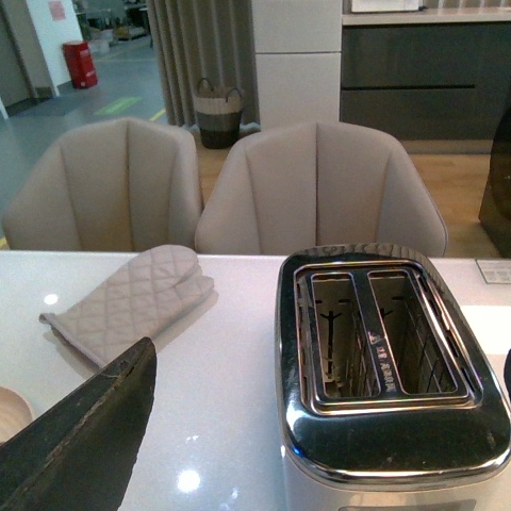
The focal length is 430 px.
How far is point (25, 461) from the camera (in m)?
0.063
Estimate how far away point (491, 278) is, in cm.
71.3
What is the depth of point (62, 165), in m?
0.974
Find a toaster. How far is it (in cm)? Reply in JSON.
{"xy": [395, 415], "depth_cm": 27.0}
